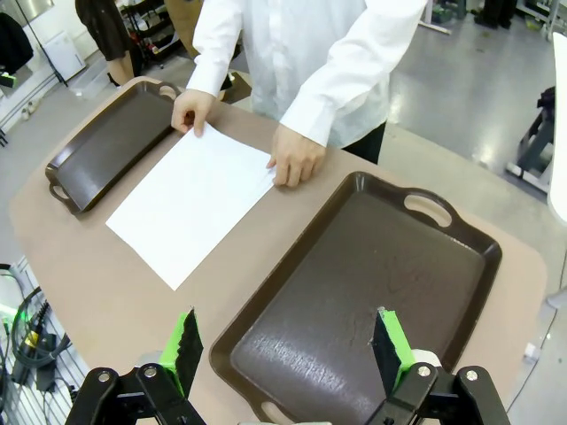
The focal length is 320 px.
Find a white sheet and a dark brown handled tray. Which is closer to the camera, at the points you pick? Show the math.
White sheet: pixel (211, 177), depth ≈ 63.6 cm
Dark brown handled tray: pixel (294, 351), depth ≈ 42.5 cm
Depths: 42.5 < 63.6
Closer: dark brown handled tray
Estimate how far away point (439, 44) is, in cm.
202.7
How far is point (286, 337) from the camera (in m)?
0.439
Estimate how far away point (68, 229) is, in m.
0.647
